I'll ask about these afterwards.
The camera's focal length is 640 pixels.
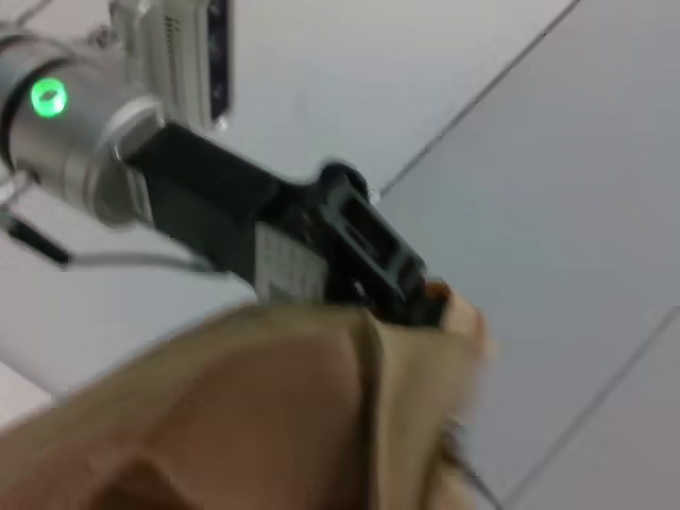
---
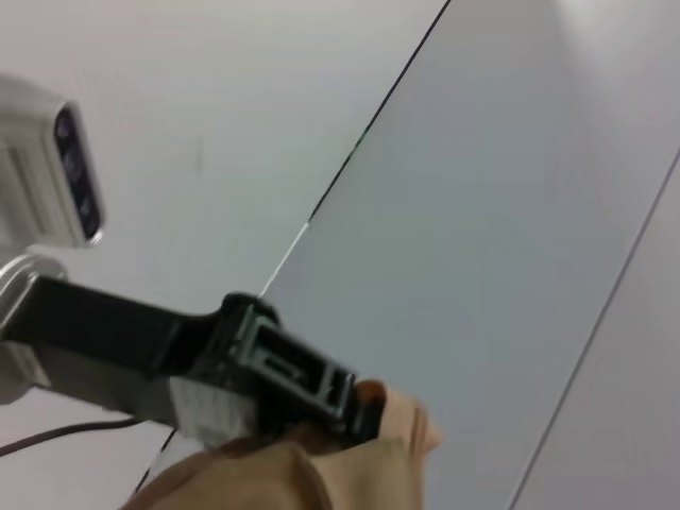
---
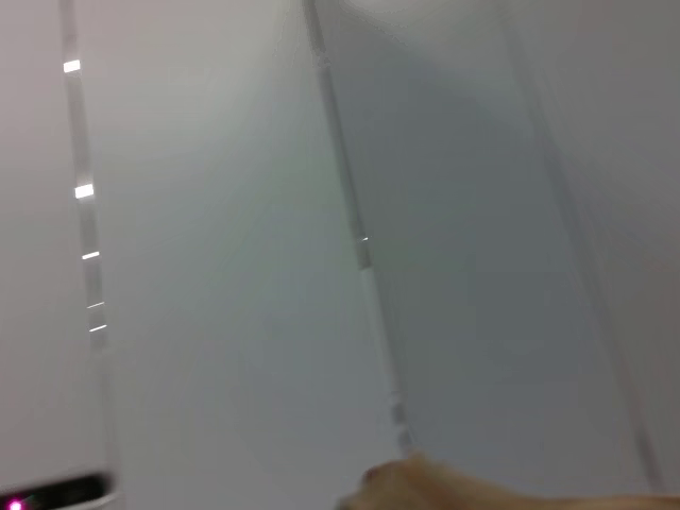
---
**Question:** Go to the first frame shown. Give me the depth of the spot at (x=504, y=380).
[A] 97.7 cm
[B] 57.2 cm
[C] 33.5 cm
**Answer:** [B]

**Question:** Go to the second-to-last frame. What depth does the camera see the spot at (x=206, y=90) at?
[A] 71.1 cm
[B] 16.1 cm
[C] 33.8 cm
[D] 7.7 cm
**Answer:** [A]

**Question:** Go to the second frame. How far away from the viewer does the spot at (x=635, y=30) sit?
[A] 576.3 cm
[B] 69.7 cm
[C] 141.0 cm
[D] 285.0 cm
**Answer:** [B]

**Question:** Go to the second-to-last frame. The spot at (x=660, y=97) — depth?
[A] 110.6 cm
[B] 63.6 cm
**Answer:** [B]

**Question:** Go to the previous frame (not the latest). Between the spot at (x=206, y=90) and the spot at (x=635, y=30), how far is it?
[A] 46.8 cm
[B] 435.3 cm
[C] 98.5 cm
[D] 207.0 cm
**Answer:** [A]

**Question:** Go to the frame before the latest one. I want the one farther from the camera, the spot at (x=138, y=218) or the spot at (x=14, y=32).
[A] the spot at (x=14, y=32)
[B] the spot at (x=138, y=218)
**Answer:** [B]

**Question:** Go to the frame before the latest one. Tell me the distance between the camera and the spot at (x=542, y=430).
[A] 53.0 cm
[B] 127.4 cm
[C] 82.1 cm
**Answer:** [A]

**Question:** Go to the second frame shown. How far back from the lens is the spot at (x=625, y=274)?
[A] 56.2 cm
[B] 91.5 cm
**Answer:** [A]

